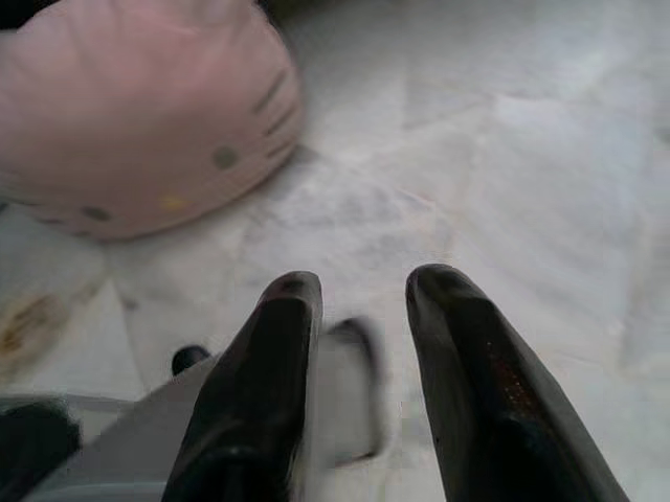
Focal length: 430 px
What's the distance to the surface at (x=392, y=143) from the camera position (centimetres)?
About 68.8cm

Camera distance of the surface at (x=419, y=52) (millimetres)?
About 768mm

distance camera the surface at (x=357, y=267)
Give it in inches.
About 25.5in

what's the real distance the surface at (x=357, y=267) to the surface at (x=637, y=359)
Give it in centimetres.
About 41.1cm

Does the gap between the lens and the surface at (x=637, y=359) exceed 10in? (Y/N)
Y

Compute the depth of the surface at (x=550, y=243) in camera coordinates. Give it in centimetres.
About 62.3cm

